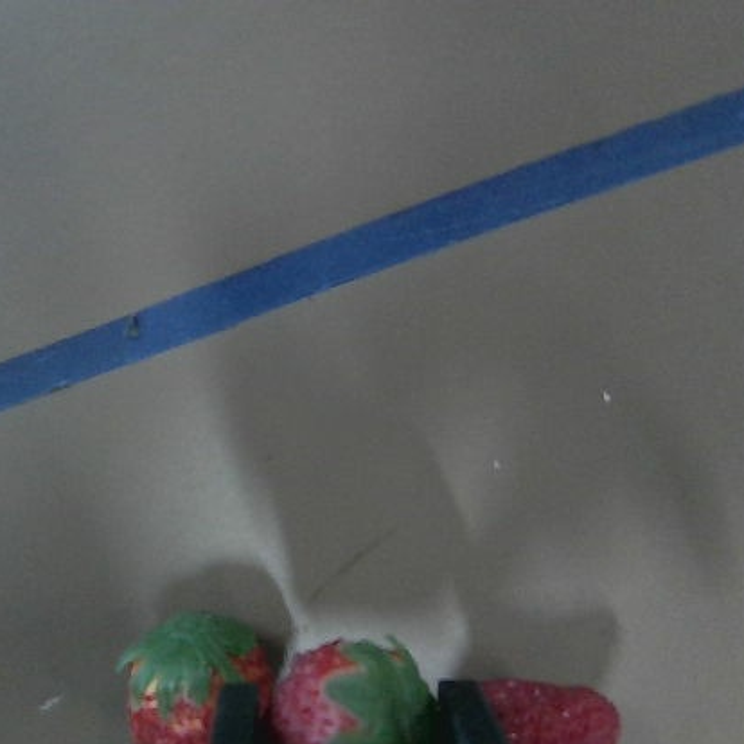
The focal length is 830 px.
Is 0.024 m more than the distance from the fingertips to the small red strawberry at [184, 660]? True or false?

false

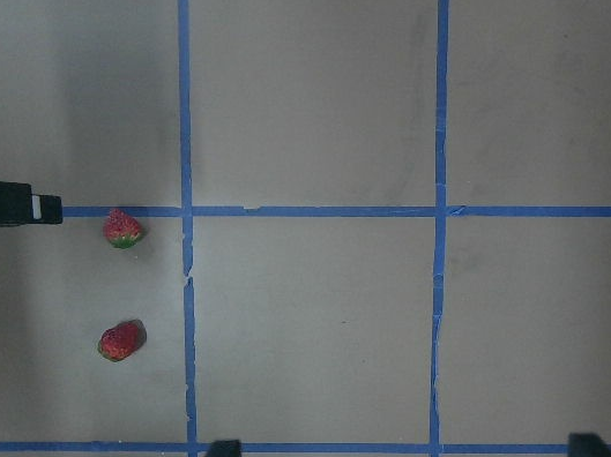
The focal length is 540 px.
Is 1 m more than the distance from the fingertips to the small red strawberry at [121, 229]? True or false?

true

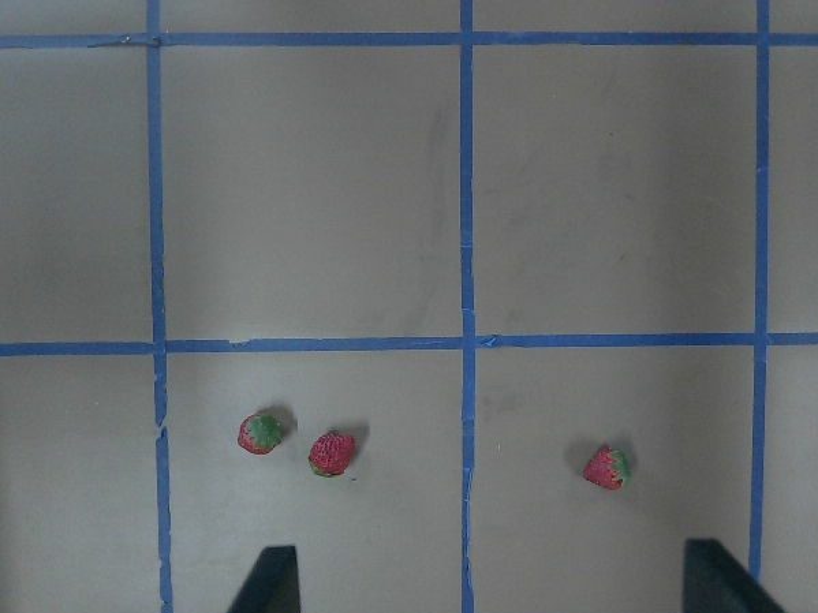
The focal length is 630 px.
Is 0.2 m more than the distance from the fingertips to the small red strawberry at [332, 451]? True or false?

false

